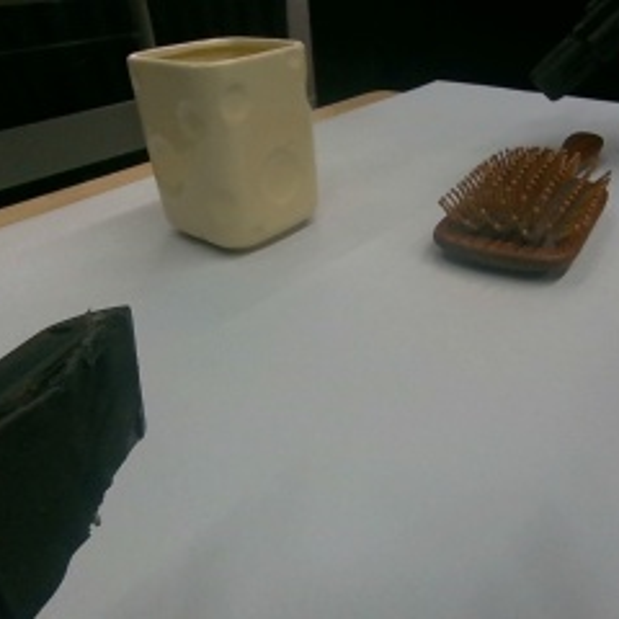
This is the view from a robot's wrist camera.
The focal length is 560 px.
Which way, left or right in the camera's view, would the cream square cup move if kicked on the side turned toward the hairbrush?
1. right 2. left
2.
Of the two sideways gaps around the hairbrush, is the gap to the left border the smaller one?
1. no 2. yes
1.
